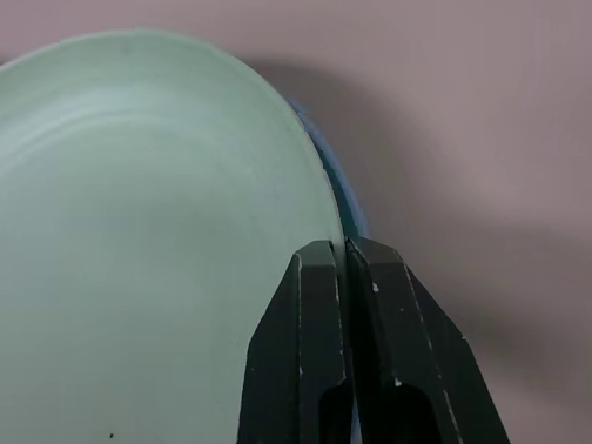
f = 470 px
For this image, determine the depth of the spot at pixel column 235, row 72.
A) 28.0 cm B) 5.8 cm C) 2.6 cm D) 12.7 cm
D
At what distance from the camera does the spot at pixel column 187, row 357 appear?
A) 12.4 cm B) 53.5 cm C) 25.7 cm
A
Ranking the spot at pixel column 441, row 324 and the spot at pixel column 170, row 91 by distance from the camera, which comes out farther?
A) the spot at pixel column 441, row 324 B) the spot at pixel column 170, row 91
B
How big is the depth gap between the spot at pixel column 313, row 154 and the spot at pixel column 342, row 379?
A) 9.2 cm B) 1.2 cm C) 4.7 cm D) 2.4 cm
C
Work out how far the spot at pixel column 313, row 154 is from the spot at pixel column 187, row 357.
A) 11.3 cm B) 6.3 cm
B
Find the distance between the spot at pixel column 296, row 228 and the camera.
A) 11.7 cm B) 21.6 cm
A
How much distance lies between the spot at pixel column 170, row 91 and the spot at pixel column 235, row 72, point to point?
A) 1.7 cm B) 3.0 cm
B
